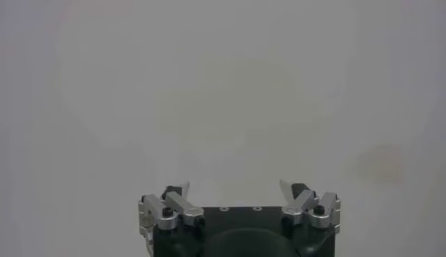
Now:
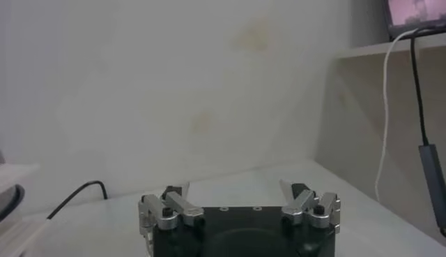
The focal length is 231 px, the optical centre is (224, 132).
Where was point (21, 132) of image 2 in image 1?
[101, 234]
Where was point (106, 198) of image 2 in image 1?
out of view
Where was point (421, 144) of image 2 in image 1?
out of view
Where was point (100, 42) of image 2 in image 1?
[191, 154]
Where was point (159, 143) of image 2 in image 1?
out of view
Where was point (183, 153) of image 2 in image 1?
out of view
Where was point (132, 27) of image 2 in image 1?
[227, 141]
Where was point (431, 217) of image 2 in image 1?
out of view
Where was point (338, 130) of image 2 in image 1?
out of view
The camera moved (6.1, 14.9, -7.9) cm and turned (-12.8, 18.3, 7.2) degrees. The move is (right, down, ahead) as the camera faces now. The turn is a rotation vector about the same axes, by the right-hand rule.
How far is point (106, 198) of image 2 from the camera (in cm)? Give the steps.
Same point in image 1: out of view, so can't triangulate
Depth by eye ≈ 54.5 cm
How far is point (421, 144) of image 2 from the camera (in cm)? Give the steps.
Same point in image 1: out of view, so can't triangulate
Depth by eye ≈ 62.6 cm
